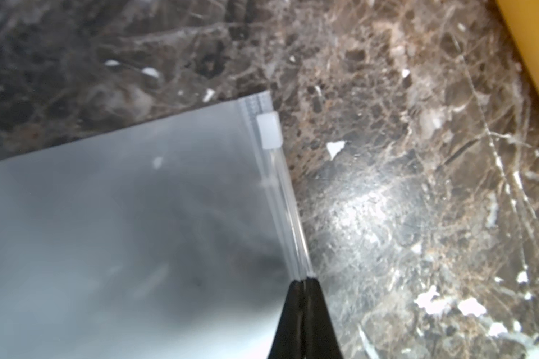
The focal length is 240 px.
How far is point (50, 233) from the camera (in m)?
0.09
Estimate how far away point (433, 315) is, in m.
0.11
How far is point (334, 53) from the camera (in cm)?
9.1
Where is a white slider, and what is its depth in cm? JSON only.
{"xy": [268, 130], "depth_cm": 9.2}
